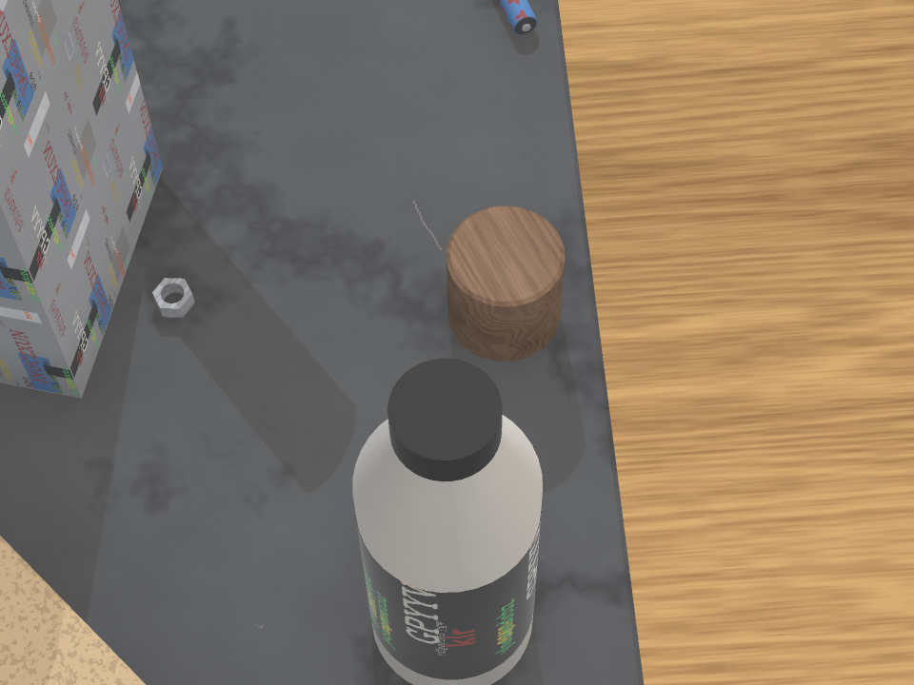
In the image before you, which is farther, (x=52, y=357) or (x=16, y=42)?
(x=52, y=357)

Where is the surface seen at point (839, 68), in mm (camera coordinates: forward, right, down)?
(1717, 363, -260)

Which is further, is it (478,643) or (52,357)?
(52,357)

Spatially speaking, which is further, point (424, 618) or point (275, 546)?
point (275, 546)

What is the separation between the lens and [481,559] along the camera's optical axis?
0.500m

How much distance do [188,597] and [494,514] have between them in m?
0.161

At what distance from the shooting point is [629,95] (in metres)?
1.705

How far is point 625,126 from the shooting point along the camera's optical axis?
168.8cm

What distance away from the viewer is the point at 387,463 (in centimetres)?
49.2

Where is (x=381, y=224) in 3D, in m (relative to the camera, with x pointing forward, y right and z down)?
(0.683, -0.029, -0.045)

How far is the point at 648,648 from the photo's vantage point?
1.441 metres

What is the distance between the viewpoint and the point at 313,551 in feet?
2.032

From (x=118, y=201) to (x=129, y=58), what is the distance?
0.052 metres

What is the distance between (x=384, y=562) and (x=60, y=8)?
199 mm

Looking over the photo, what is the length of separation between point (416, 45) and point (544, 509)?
0.208 meters

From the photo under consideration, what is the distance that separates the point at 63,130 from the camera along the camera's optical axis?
57.9cm

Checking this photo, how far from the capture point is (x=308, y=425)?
64.2 centimetres
